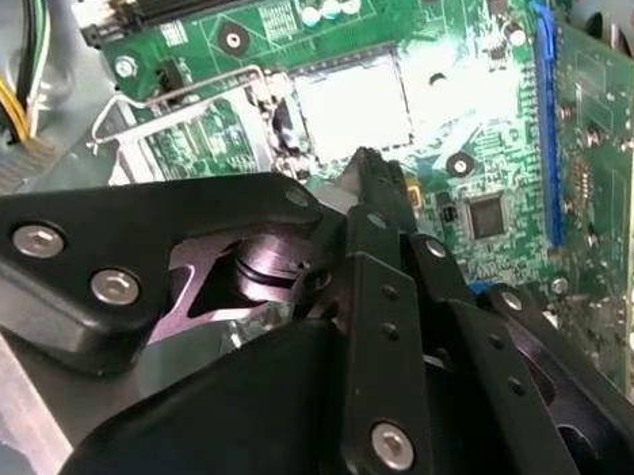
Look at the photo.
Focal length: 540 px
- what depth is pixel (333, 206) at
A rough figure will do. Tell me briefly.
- Maybe 13 cm.
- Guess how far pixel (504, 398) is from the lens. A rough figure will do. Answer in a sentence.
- The depth is 8 cm.
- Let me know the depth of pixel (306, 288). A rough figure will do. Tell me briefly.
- Roughly 11 cm.
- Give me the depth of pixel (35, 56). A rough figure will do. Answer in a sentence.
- It's about 19 cm away.
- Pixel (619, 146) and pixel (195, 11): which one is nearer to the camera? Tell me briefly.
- Pixel (619, 146), I think.
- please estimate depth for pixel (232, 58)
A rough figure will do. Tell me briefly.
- About 20 cm from the camera.
